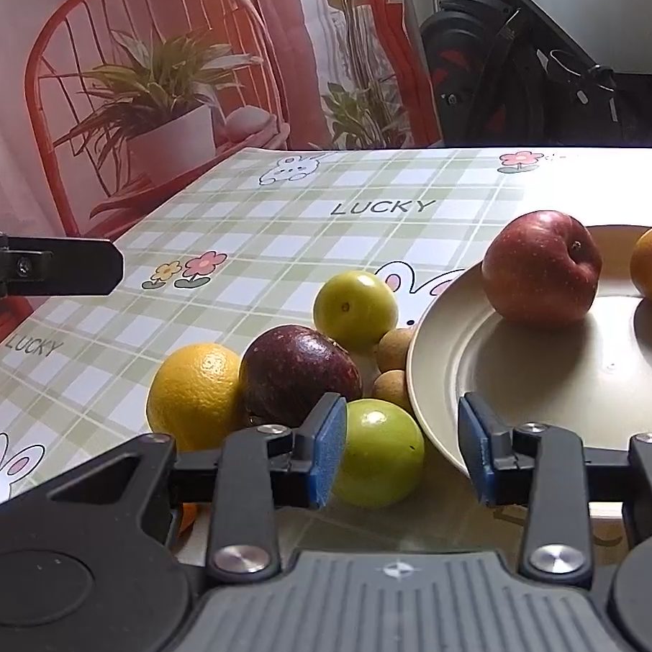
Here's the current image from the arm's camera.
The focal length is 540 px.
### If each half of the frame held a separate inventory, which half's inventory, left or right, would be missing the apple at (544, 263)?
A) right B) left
B)

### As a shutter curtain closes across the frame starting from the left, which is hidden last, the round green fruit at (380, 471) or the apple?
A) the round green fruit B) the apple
B)

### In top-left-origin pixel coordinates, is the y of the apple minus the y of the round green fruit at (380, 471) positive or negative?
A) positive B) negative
B)

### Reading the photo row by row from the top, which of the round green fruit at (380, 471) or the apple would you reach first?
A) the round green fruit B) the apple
B)

